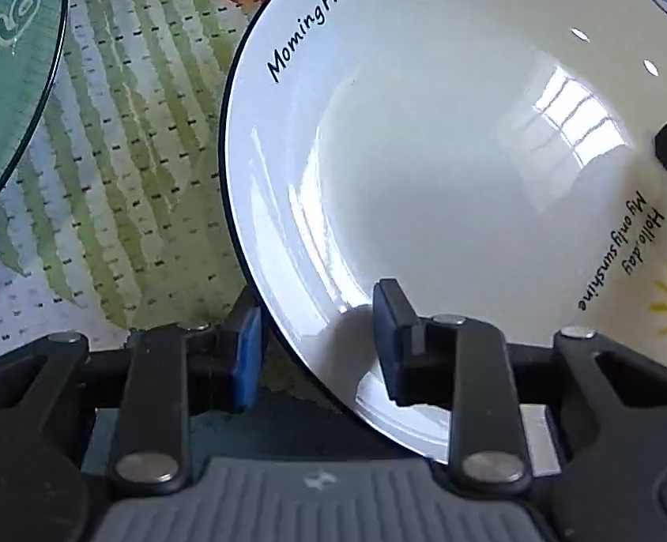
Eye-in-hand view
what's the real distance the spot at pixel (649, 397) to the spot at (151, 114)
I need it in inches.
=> 6.6 in
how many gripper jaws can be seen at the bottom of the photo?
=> there are two gripper jaws.
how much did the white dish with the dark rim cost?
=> can't tell from the photo
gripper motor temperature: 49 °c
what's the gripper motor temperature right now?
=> the gripper motor is at 49 °c.
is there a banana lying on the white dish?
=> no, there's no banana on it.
